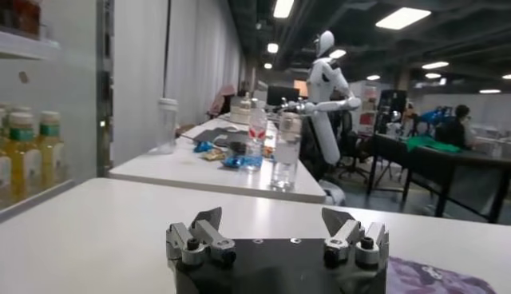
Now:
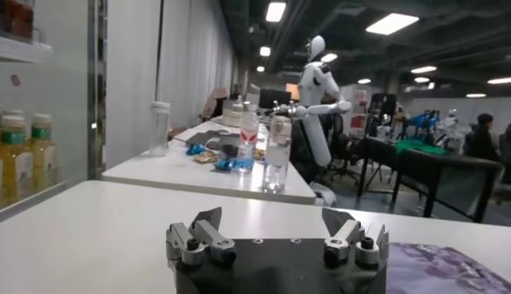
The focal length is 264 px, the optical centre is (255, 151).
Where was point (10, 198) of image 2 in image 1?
[19, 195]
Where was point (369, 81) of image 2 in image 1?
[378, 77]
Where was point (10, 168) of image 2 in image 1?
[19, 165]
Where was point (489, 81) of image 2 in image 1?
[503, 77]
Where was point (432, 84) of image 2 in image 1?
[443, 80]
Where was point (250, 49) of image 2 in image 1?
[257, 46]
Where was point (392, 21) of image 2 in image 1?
[403, 15]
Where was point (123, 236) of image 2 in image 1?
[129, 236]
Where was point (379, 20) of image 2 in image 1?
[390, 14]
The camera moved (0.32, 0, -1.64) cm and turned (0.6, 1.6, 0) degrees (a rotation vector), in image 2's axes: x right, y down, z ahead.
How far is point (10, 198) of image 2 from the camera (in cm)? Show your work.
Same point in image 1: (19, 195)
Lens distortion: small
With the camera's turn undone = (19, 195) rotated by (-0.6, -1.6, 0) degrees = (5, 199)
Disparity in x = 5 - 10 = -5 px, too small to triangulate
Estimated depth ~ 56.7 cm
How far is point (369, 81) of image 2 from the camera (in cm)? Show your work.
Same point in image 1: (378, 77)
Lens distortion: small
With the camera's turn undone = (378, 77) rotated by (-0.6, -1.6, 0) degrees = (369, 81)
Disparity in x = 369 - 369 = 0 px, too small to triangulate
Estimated depth ~ 648.9 cm
